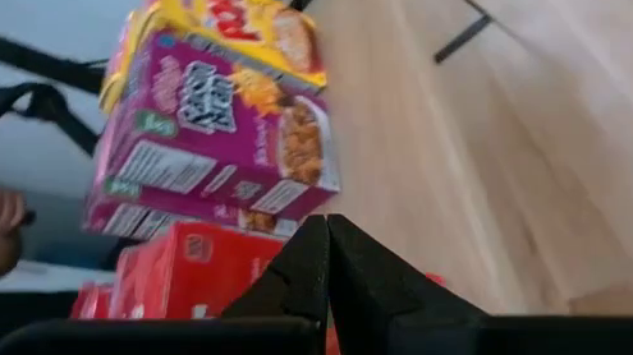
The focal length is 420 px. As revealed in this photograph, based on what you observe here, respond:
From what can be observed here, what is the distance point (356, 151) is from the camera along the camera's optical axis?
24.4cm

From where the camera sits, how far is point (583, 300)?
268mm

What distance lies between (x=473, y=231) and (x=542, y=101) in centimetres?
19.7

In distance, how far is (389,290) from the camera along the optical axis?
0.220 feet

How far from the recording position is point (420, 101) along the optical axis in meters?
0.21

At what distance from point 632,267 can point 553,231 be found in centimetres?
4.7

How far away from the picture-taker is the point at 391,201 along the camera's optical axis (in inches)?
8.37

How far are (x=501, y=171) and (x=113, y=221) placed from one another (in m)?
0.28

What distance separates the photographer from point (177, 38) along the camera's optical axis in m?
0.22

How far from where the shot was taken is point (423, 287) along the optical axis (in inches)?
2.69

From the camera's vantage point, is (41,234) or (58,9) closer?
(58,9)

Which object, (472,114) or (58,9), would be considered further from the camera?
(58,9)

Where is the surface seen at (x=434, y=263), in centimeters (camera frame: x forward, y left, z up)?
(18.5, -5.1, -3.7)

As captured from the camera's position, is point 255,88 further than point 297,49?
No

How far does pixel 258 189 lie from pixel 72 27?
9.567 ft

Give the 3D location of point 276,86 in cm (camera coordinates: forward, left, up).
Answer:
(25.6, 2.5, 5.7)

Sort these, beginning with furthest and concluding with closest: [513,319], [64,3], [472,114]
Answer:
1. [64,3]
2. [472,114]
3. [513,319]

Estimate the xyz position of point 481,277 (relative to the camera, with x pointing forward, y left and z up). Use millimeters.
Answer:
(167, -64, -39)

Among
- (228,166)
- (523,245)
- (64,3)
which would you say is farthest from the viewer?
(64,3)

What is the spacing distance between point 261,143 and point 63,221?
3672 millimetres

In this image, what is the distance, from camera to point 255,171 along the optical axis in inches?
8.39

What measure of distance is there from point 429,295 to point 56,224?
383.9 centimetres

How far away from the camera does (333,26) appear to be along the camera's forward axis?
0.30m
